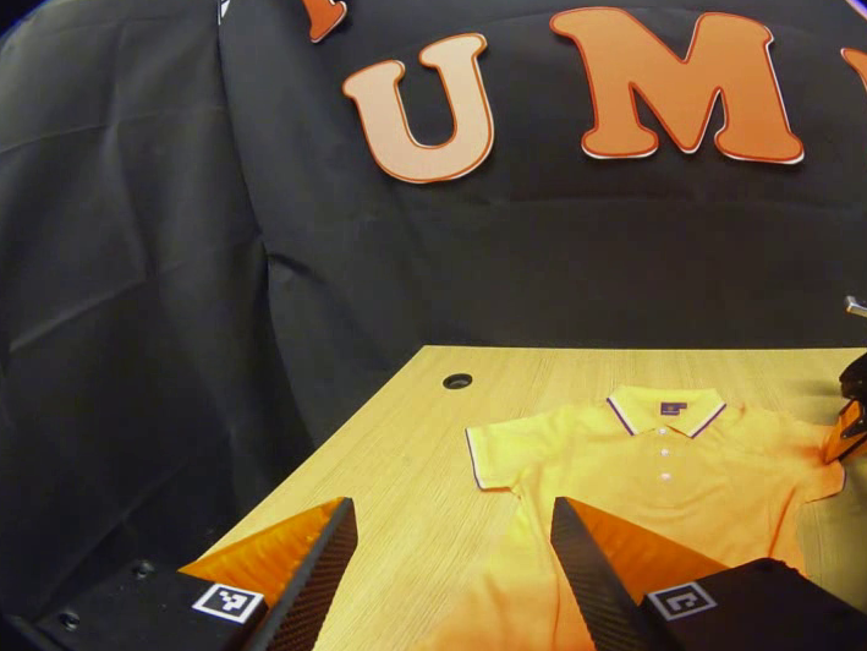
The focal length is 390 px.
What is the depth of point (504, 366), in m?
0.752
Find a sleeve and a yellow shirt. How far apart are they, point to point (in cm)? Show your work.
Sleeve: at (514, 443), depth ≈ 52.1 cm
Yellow shirt: at (703, 468), depth ≈ 37.3 cm
Offset across the image ≈ 21.5 cm
Depth offset = 52.1 - 37.3 = 14.8 cm
Straight-line distance = √(offset across the image² + depth offset²) = √(21.5² + 14.8²) = 26.1 cm
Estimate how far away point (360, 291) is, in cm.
86.3
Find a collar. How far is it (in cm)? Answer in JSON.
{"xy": [649, 406], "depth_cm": 51.4}
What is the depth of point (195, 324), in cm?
67.9
